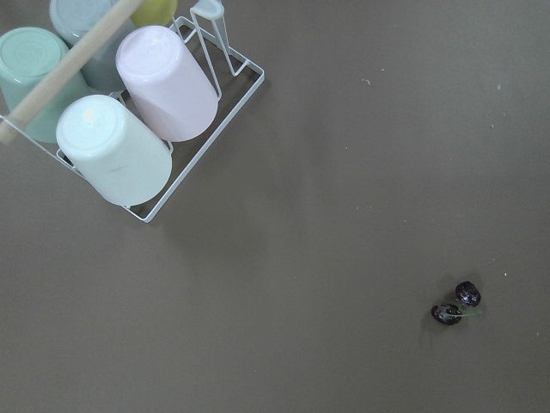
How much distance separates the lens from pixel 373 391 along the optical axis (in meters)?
0.41

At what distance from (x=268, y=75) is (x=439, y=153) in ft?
0.74

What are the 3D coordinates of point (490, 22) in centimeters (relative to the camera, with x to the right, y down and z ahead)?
(27.6, -23.9, 51.2)

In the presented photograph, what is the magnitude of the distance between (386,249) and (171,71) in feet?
0.95

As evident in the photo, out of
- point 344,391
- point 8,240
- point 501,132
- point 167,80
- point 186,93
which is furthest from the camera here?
point 501,132

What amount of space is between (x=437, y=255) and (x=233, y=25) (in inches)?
14.70

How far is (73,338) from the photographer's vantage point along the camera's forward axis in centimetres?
42.3

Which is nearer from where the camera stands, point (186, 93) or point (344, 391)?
point (186, 93)

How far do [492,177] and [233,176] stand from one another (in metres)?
0.30

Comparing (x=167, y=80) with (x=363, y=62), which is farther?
(x=363, y=62)

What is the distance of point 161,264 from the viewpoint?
44.1 cm

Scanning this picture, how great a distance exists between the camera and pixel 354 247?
44.7 centimetres

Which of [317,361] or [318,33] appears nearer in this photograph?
[317,361]

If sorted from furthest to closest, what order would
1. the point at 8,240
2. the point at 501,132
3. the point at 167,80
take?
1. the point at 501,132
2. the point at 8,240
3. the point at 167,80

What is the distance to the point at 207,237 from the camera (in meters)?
0.45

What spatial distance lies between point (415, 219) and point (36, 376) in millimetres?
441

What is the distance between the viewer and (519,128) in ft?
1.58

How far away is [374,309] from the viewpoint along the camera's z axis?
1.421 feet

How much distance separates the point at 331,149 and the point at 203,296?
22.3 centimetres

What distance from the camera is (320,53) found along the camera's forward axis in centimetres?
50.0

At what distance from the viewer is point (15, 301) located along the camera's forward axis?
0.43 m

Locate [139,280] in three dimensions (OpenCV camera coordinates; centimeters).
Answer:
(-14.8, 7.9, 43.7)

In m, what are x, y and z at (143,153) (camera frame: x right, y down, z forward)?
(-0.110, -0.046, 0.332)
